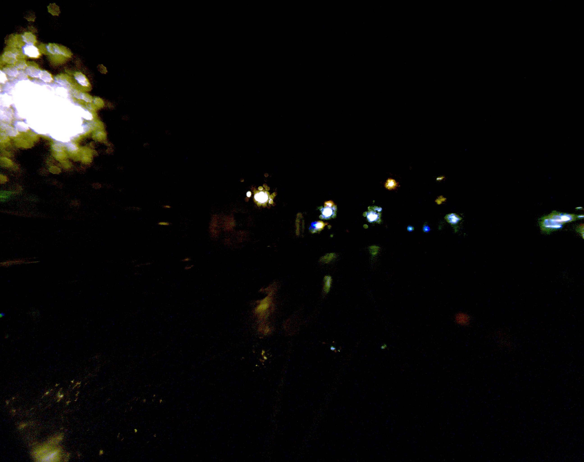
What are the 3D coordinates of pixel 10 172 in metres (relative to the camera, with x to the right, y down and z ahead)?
(-6.96, -1.51, 5.06)

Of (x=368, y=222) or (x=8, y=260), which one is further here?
(x=368, y=222)

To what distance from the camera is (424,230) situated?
3715 cm

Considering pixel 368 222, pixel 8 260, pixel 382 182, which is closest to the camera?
pixel 8 260

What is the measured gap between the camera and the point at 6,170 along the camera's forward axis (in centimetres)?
498

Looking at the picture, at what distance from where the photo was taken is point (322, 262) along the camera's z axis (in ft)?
35.3

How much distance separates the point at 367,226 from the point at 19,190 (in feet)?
168

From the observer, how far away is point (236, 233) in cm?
1416

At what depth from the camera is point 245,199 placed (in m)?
15.1

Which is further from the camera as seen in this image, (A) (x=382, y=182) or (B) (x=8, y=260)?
(A) (x=382, y=182)

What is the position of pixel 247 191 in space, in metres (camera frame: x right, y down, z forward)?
(-3.43, -3.12, 15.25)

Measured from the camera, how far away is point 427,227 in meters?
36.3

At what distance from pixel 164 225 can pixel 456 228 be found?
4157cm

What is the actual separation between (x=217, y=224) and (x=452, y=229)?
37300 millimetres

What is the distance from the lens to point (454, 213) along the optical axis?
33387 millimetres

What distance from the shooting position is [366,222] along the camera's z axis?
1972 inches

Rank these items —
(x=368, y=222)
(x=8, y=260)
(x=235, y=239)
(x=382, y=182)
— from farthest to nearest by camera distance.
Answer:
1. (x=368, y=222)
2. (x=382, y=182)
3. (x=235, y=239)
4. (x=8, y=260)

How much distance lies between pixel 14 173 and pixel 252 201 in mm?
11318

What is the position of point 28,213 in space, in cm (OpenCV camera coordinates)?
(-694, -51, 537)

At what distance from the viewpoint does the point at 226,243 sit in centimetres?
1339

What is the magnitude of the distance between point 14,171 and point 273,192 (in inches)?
555

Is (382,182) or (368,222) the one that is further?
(368,222)

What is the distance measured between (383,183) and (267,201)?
36.2 meters
